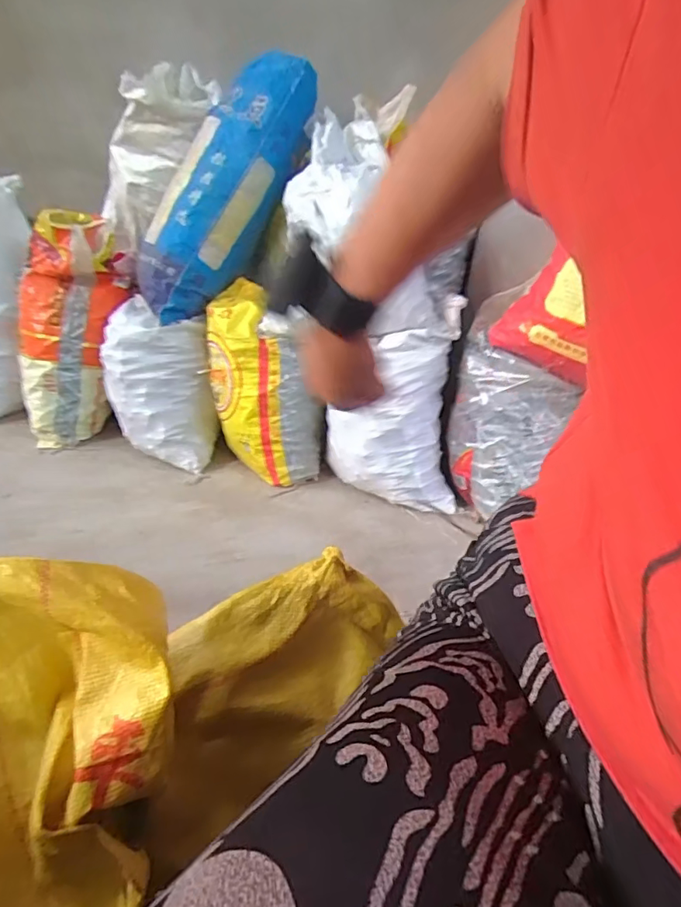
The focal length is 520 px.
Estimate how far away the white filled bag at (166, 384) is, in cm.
125.9
